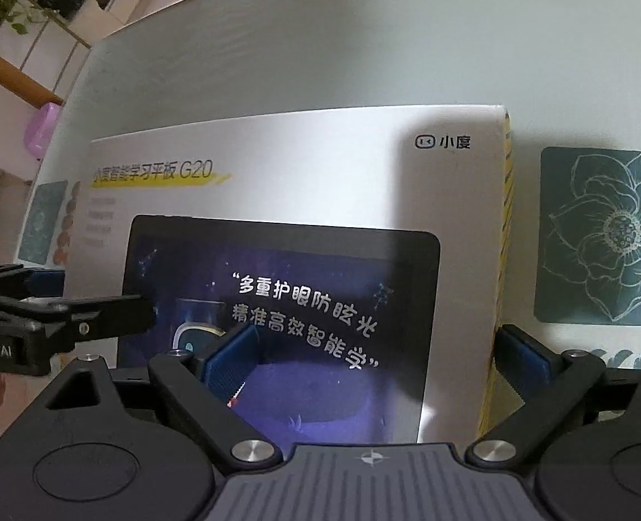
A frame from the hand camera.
### Does the spot at <193, 30> or the spot at <409, 330> sit farther from the camera?
The spot at <193, 30> is further away.

### Quick sanity check: the spot at <504, 27> more than 4.5 inches out from the camera? Write 1 for yes and 0 for no.
1

### Report the depth value at the spot at <457, 402>.
Somewhere near 4 inches.

### Tell me how far into the scene the spot at <435, 403> sits, measured from the camera.
5 inches.

### Checking: how far is the spot at <484, 308> from my camera right now?
The depth is 4 inches.

### What's the straight distance from the spot at <504, 27> over to the spot at <435, 403>?
Approximately 9 inches.

### Find the real distance, not the image one, between the spot at <409, 330> and the spot at <457, 402>.
About 1 inch.

### Is the spot at <133, 120> nearer than 6 inches to the camera or not? Write 1 for yes and 0 for no.
0

